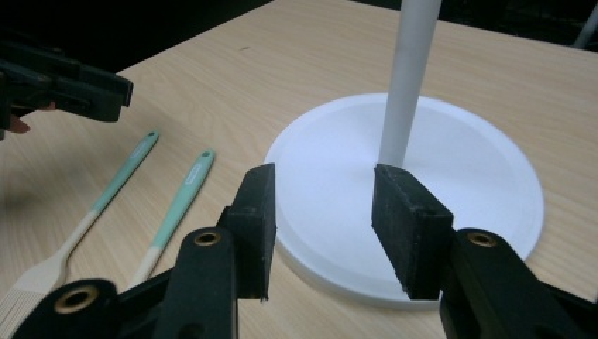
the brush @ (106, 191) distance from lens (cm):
27
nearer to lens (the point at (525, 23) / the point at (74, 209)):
point at (74, 209)
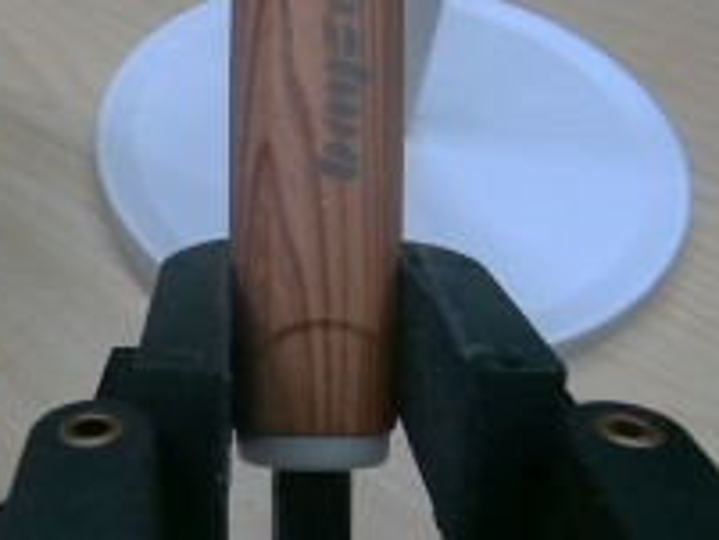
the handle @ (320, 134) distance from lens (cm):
9
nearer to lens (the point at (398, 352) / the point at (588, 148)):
point at (398, 352)
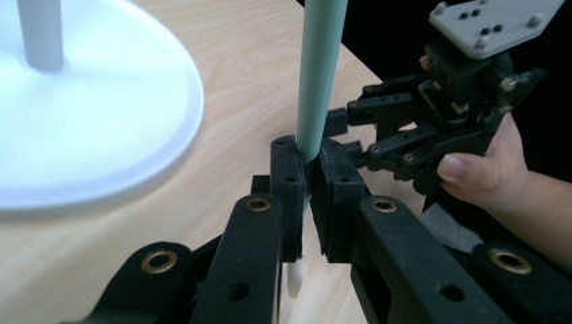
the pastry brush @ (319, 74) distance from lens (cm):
8
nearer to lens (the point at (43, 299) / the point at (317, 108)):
point at (317, 108)
